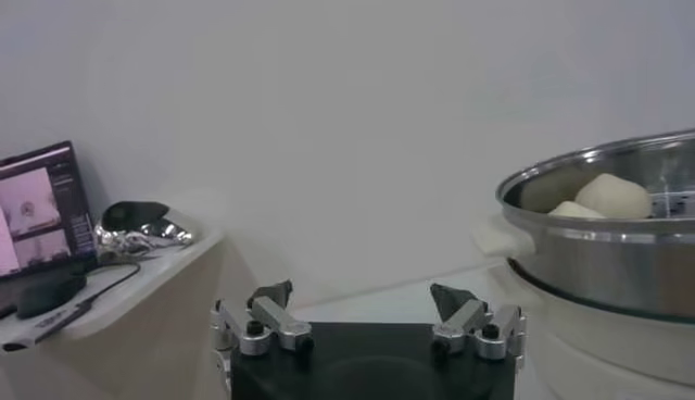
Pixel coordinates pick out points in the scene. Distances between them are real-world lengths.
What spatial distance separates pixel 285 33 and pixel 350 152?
0.25 meters

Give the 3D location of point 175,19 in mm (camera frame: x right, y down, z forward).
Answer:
(-325, -340, 662)

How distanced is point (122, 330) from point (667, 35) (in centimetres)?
121.1

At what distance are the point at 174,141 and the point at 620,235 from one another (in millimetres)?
721

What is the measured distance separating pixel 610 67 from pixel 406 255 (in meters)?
0.49

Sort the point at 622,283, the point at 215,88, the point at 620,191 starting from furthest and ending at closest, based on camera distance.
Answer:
the point at 215,88, the point at 620,191, the point at 622,283

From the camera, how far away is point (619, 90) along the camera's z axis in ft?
2.00

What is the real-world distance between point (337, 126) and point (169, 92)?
33.3 cm

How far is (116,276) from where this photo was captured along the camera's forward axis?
569mm

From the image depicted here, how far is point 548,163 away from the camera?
444 mm

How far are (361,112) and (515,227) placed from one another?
0.40m

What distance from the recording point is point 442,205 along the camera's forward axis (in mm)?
686

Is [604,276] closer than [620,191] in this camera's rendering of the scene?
Yes

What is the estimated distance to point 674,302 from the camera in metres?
0.23

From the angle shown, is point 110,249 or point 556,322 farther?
point 110,249

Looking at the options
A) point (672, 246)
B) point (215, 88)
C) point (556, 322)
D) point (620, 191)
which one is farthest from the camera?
point (215, 88)

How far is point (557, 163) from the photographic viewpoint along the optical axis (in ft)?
1.45

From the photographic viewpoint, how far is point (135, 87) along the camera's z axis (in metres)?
0.69

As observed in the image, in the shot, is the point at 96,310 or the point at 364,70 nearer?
the point at 96,310

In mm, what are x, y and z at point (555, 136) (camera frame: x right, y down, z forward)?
(372, -117, 640)

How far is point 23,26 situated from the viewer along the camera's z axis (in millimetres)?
687

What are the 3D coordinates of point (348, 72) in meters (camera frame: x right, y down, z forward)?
(-0.002, -0.236, 0.652)

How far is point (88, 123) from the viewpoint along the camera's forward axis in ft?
2.34
